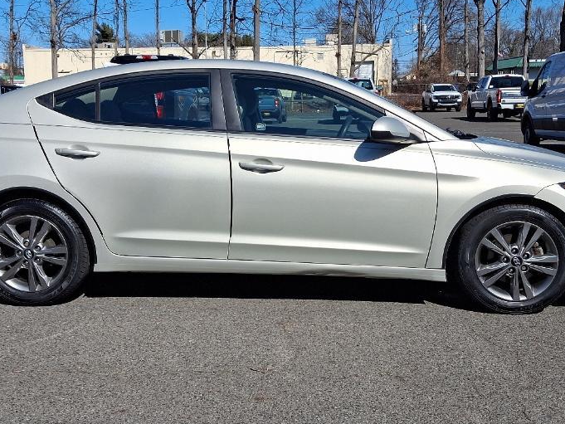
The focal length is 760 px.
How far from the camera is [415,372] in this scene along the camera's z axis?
3956mm

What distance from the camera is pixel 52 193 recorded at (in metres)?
4.89

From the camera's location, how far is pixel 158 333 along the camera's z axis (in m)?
4.54

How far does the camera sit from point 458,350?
4286 millimetres

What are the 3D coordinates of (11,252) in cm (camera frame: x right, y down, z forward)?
(-180, 27, 501)

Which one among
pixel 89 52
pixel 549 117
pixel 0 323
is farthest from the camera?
pixel 89 52

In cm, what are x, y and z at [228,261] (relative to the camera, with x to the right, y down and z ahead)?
(-35, 32, 495)

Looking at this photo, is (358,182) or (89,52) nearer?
(358,182)

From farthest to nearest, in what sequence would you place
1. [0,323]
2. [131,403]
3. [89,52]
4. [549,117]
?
1. [89,52]
2. [549,117]
3. [0,323]
4. [131,403]

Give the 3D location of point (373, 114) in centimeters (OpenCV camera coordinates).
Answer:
(60, -64, 497)

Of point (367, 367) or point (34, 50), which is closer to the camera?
point (367, 367)

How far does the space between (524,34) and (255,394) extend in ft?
153

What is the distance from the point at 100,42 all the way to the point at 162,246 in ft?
216

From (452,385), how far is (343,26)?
57.5m

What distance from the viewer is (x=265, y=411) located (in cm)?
349

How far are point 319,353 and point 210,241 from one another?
113 cm

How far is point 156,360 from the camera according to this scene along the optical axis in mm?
4107

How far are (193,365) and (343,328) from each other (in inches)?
41.2

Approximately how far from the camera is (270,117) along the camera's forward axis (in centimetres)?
498

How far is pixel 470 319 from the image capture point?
4842 millimetres

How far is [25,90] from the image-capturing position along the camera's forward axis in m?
5.11

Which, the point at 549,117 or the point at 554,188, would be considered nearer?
the point at 554,188

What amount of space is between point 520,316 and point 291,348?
63.3 inches
